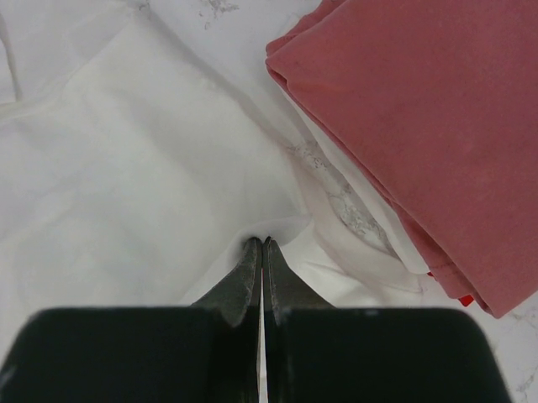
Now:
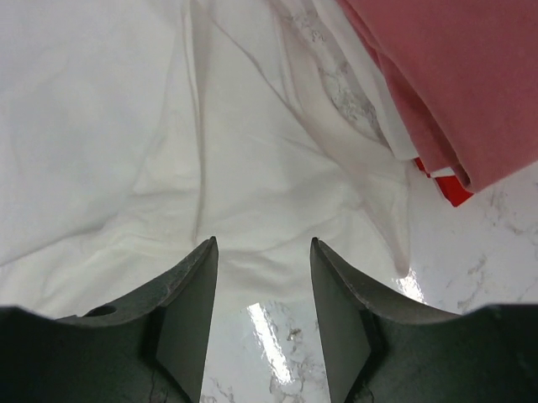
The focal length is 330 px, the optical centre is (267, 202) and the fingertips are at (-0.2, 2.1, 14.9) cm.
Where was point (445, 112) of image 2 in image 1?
[464, 260]
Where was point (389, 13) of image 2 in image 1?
[403, 177]
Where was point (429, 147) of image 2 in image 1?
[449, 279]
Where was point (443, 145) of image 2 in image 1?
[463, 280]
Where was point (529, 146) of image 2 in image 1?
[533, 281]
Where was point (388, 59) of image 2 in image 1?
[404, 210]
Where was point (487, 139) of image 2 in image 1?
[501, 279]
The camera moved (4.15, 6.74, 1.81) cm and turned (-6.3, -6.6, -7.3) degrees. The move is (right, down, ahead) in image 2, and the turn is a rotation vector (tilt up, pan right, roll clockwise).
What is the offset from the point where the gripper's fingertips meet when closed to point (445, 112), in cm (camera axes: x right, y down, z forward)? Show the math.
Match in image 1: (464, 260)
Lens distortion: small
With the camera's turn undone = (464, 260) rotated by (6.3, 6.6, 7.3) degrees = (508, 255)
Disparity in y = 255 − 112 = 143 px
Pixels from centre = 255 − 202 = 53 px
Depth = (focal length × move down − pixels from centre × move ahead) / disparity = (330 × 6.74 − 53 × 1.81) / 143 = (2224.2 − 95.93) / 143 = 2128.27 / 143 = 14.9 cm
Right of the camera = (x − centre x) × depth / focal length = (445 − 267) × 14.9 / 330 = 8.0 cm
Down from the camera = (y − centre y) × depth / focal length = (112 − 202) × 14.9 / 330 = -4.1 cm
From the fingertips = (right, down, depth) − fingertips = (8.0, -4.1, 14.9) − (-0.2, 2.1, 14.9) = (8.2, -6.2, 0.0) cm
Would closing now pinch that exact spot? no
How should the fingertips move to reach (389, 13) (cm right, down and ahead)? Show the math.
Match in image 1: (403, 177)
Lens distortion: small
With the camera's turn undone = (403, 177) rotated by (6.3, 6.6, 7.3) degrees = (457, 159)
Disparity in y = 159 − 13 = 146 px
Pixels from centre = 159 − 202 = -43 px
Depth = (focal length × move down − pixels from centre × move ahead) / disparity = (330 × 6.74 − (-43) × 1.81) / 146 = (2224.2 − (-77.83)) / 146 = 2302.03 / 146 = 15.8 cm
Right of the camera ≈ 5.9 cm
Down from the camera ≈ -9.2 cm
From the fingertips = (right, down, depth) − fingertips = (5.9, -9.2, 15.8) − (-0.2, 2.1, 14.9) = (6.1, -11.3, 0.9) cm
Would closing now pinch that exact spot? no
